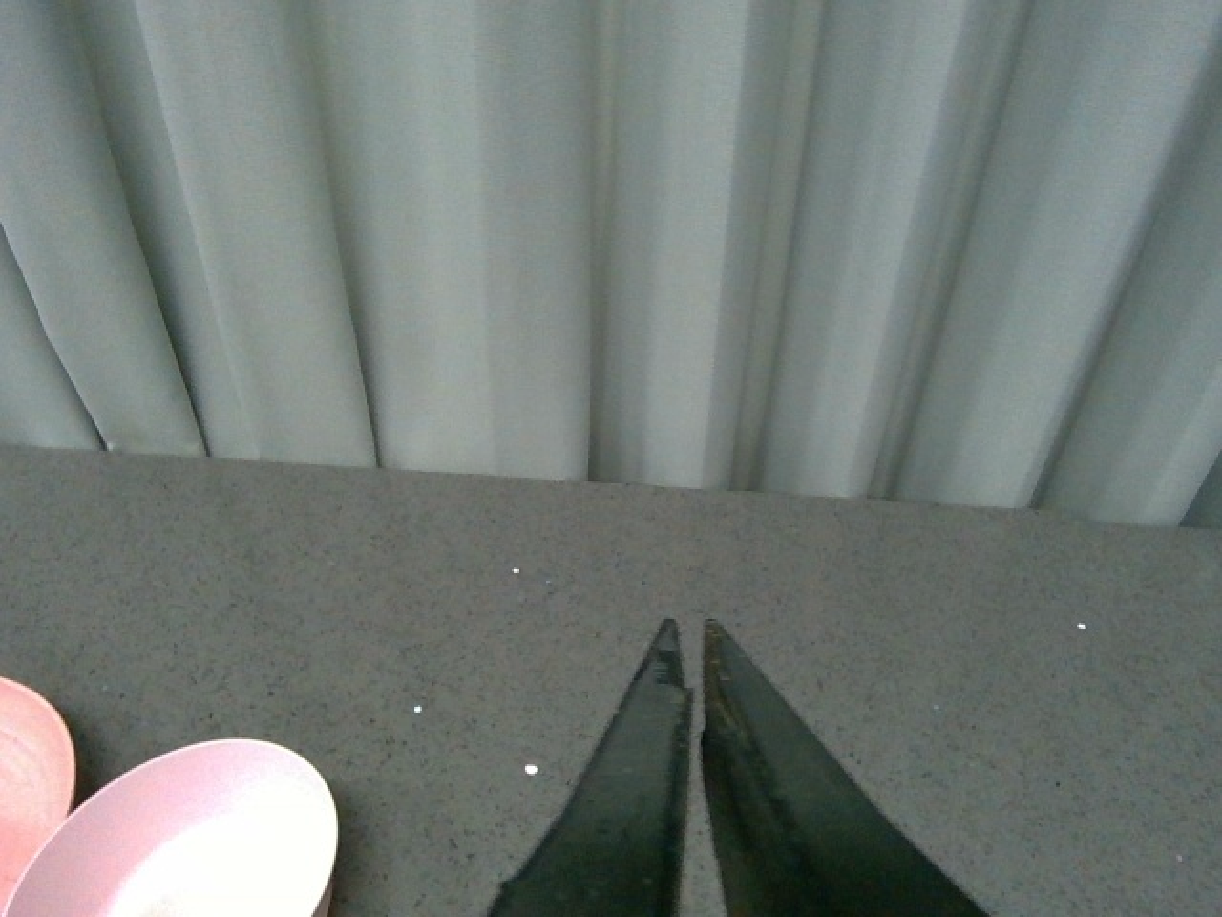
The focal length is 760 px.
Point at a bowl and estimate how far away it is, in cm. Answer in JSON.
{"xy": [222, 826], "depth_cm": 35.0}
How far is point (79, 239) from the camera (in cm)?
51.6
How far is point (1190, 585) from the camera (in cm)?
53.5
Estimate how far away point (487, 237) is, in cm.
51.5
